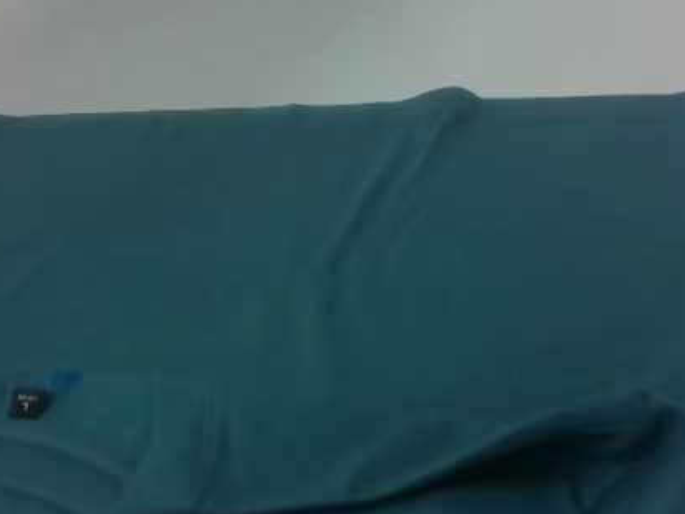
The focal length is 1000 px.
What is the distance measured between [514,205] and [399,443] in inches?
6.43

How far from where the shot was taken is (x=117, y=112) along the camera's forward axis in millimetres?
696

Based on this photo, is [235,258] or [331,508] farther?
[235,258]

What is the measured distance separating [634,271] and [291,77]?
1.047 ft

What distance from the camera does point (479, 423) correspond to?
1.210 feet

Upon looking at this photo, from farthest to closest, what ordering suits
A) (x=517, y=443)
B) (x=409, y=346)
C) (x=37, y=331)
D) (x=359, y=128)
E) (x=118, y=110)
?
(x=118, y=110) → (x=359, y=128) → (x=37, y=331) → (x=409, y=346) → (x=517, y=443)

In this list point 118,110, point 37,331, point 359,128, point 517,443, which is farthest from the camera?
point 118,110

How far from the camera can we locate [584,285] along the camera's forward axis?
1.402ft

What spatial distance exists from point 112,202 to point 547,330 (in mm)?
288

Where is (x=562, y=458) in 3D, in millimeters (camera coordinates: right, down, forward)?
(74, 68, 343)

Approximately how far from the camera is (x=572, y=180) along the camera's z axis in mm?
496

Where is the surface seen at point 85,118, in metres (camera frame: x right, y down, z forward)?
(-0.179, -0.096, 0.698)

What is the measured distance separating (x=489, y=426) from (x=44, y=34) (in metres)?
0.646

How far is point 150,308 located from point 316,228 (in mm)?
93

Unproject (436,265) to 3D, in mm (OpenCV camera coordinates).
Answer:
(43, 4, 461)

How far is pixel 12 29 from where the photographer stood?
89.9 cm

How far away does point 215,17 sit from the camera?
807mm

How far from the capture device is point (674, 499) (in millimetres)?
314

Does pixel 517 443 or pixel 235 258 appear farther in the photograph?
pixel 235 258

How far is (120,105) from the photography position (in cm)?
70.2

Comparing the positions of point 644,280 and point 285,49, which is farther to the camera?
point 285,49

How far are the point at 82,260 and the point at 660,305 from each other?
298 millimetres

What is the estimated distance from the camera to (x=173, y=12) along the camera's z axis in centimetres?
83.7
